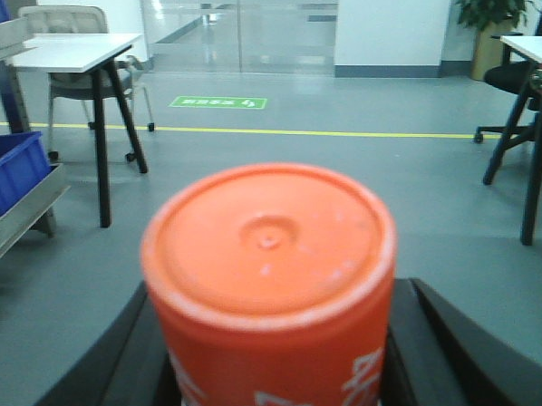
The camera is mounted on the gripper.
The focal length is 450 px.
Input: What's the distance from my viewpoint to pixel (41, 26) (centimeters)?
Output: Around 228.4 cm.
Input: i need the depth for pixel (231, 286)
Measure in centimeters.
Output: Around 7.2 cm.
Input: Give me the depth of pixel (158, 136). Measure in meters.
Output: Around 2.994 m.
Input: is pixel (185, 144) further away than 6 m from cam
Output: No.
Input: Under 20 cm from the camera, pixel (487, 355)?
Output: Yes.
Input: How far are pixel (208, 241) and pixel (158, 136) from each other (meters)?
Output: Around 3.040 m.
